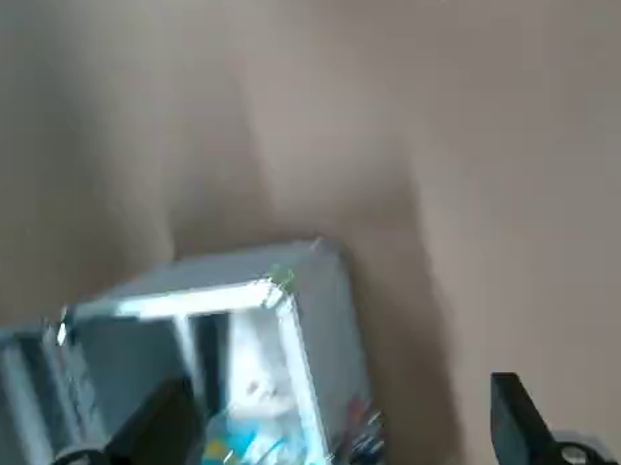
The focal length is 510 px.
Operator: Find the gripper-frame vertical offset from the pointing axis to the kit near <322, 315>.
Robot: 41 mm down.
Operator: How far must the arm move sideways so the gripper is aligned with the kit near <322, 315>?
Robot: 26 mm left.
